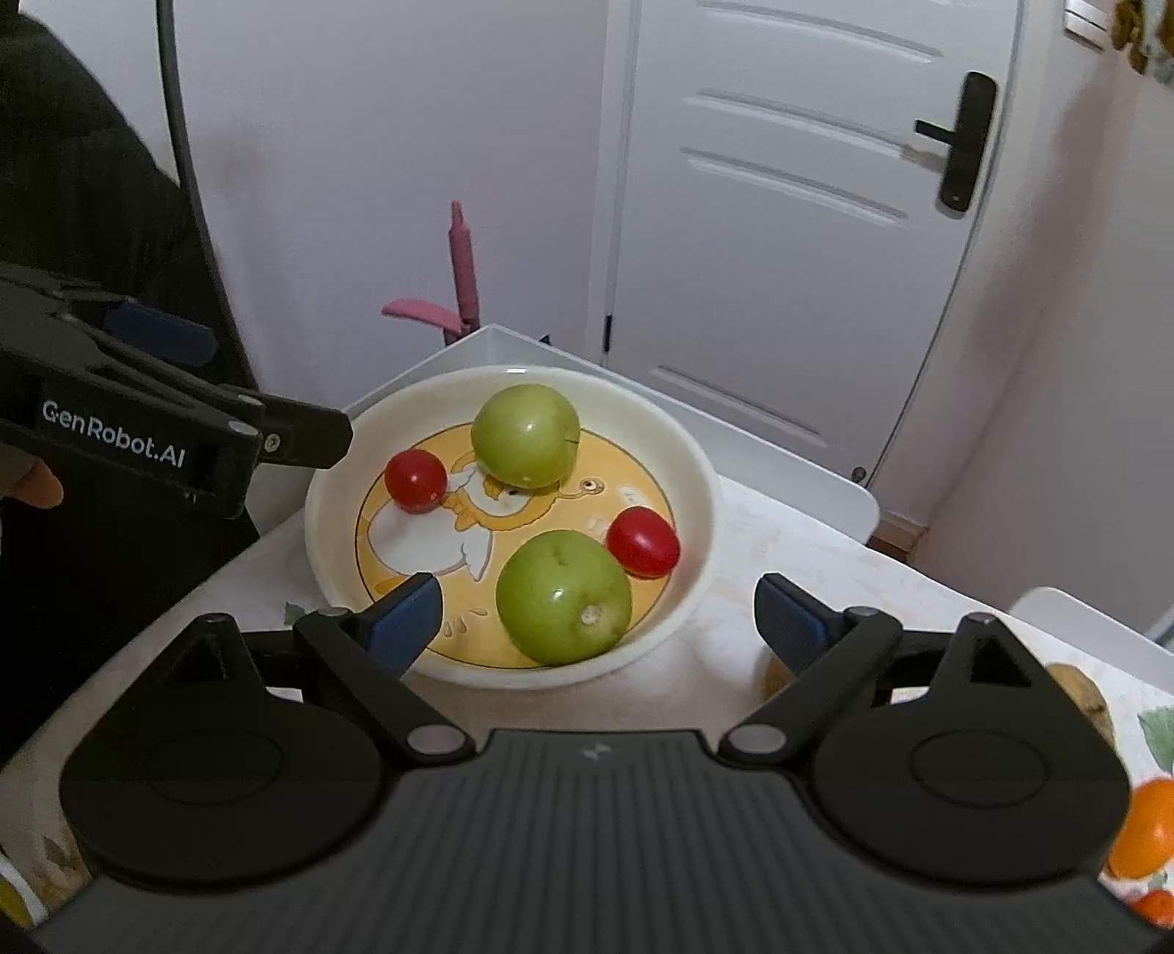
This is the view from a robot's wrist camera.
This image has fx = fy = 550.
Which is the more compact object in reality, the cream plate located at <637, 455> or the green apple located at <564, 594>?

green apple

The cream plate located at <637, 455> is the goal; which way does the green apple move relative to the camera: farther or closer?

farther

